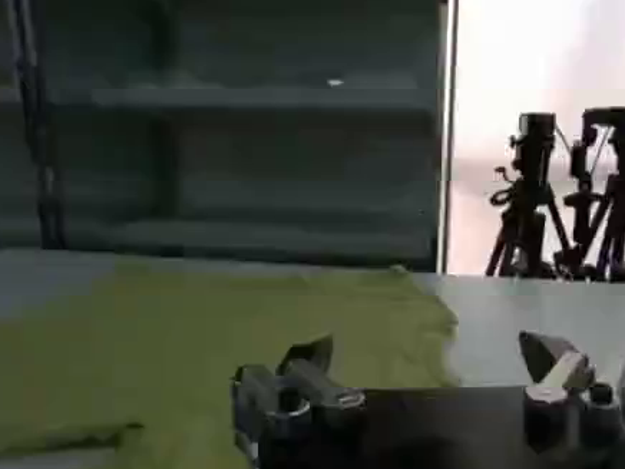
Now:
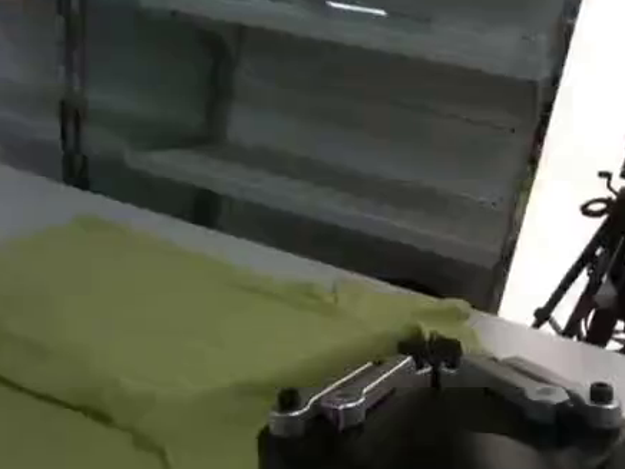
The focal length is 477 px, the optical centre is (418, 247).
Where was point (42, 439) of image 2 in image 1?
[179, 356]
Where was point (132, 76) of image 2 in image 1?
[96, 166]
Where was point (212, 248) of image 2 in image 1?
[219, 270]
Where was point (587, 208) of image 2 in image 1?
[496, 199]
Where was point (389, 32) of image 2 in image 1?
[308, 92]
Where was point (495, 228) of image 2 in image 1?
[425, 230]
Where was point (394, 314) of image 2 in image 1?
[357, 281]
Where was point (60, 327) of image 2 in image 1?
[151, 318]
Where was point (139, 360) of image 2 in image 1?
[208, 323]
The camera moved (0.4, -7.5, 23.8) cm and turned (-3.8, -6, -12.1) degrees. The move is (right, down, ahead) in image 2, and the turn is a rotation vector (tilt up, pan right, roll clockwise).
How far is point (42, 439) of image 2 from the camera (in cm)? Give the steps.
Match in image 1: (179, 356)
Lens distortion: small
With the camera's turn undone = (179, 356) rotated by (3.8, 6, 12.1) degrees = (227, 275)
Disparity in x = 227 - 42 = 185 px
Pixels from centre = 227 - 418 = -191 px
Depth = (focal length * move right - pixels from centre * move ahead) / disparity = (477 * 0.4 - (-191) * 23.8) / 185 = (190.8 - (-4545.8)) / 185 = 4736.6 / 185 = 25.6 cm
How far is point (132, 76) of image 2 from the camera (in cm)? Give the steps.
Match in image 1: (96, 166)
Lens distortion: small
With the camera's turn undone = (96, 166) rotated by (3.8, 6, 12.1) degrees = (185, 81)
Disparity in x = 185 - 132 = 53 px
Pixels from centre = 185 - 418 = -233 px
Depth = (focal length * move right - pixels from centre * move ahead) / disparity = (477 * 0.4 - (-233) * 23.8) / 53 = (190.8 - (-5545.4)) / 53 = 5736.2 / 53 = 108.2 cm
